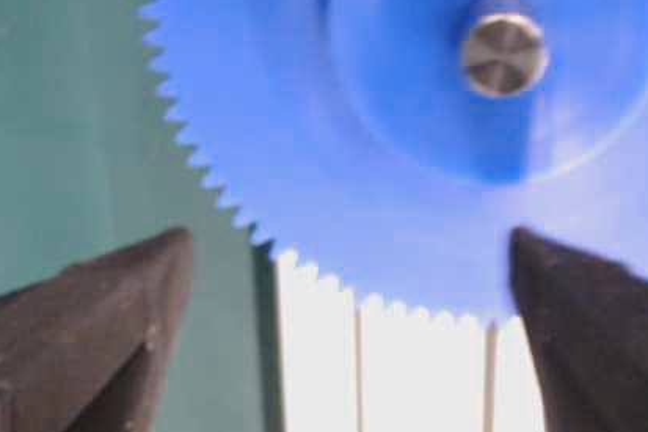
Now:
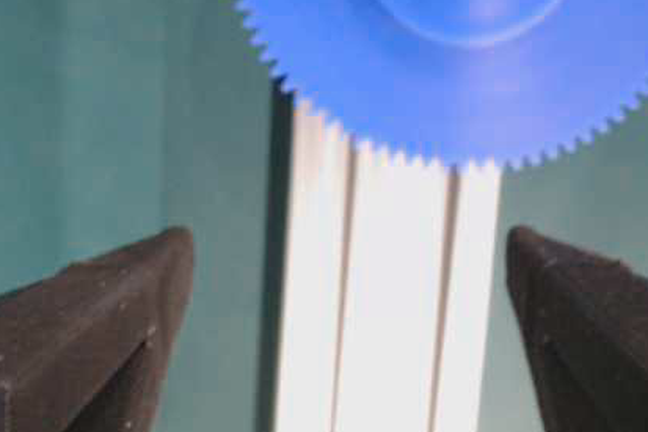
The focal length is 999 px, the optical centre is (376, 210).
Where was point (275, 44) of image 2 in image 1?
[237, 187]
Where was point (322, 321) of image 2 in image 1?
[340, 415]
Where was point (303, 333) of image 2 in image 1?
[319, 431]
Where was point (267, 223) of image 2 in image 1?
[262, 297]
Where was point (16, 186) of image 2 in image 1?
out of view
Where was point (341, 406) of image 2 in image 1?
out of view
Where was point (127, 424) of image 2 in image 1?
on the gripper
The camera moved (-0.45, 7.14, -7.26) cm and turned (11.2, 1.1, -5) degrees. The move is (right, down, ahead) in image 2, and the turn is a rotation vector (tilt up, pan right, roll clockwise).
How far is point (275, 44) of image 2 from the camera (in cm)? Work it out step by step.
Match in image 1: (237, 187)
Lens distortion: small
With the camera's turn undone = (237, 187) rotated by (-11.2, -1.1, 5) degrees = (209, 371)
Shift in y = 371 - 44 = 327 px
Pixels from centre = 371 - 210 = 161 px
Depth = (focal length * move down - pixels from centre * move ahead) / shift = (999 * 7.14 - 161 * (-7.26)) / 327 = (7132.86 - (-1168.86)) / 327 = 8301.72 / 327 = 25.4 cm
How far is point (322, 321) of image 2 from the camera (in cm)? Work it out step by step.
Match in image 1: (340, 415)
Lens distortion: small
With the camera's turn undone = (340, 415) rotated by (-11.2, -1.1, 5) degrees = (290, 625)
Shift in y = 625 - 321 = 304 px
Pixels from centre = 625 - 210 = 415 px
Depth = (focal length * move down - pixels from centre * move ahead) / shift = (999 * 7.14 - 415 * (-7.26)) / 304 = (7132.86 - (-3012.9)) / 304 = 10145.76 / 304 = 33.4 cm
